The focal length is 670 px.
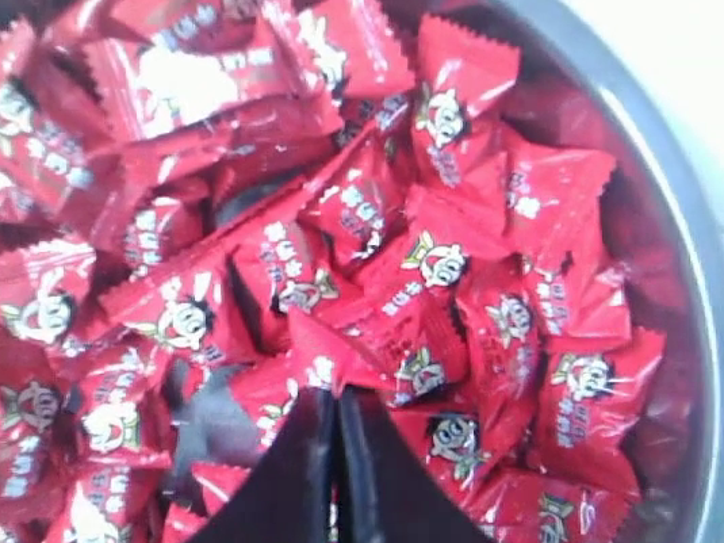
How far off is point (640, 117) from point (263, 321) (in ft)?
0.317

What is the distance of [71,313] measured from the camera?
15.4cm

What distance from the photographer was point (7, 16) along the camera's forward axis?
14.3 cm

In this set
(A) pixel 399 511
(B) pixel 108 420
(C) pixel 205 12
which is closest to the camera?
(A) pixel 399 511

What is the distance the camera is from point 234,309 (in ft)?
0.526

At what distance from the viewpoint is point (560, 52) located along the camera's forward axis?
5.34 inches

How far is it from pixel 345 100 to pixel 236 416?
88 millimetres

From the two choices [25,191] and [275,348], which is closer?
[25,191]

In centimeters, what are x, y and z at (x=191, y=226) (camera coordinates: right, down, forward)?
(-4.0, -1.1, 15.6)

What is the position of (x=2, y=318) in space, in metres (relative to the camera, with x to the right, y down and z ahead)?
(-0.082, 0.011, 0.152)

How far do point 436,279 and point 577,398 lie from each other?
46 millimetres

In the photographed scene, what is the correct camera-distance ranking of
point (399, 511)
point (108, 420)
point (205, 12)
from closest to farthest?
point (399, 511)
point (205, 12)
point (108, 420)

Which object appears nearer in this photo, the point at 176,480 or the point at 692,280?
the point at 692,280

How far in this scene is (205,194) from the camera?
0.503 ft

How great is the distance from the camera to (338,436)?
0.319 ft

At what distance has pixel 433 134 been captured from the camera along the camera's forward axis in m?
0.146

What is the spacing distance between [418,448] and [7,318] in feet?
0.339

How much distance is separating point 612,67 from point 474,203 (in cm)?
4.1

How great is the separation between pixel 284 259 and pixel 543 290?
0.064 m

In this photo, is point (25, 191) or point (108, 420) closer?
point (25, 191)

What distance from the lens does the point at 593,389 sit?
167 millimetres

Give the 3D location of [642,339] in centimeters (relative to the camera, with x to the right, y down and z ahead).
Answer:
(6.6, 1.6, 16.2)

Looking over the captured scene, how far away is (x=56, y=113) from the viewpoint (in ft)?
0.443
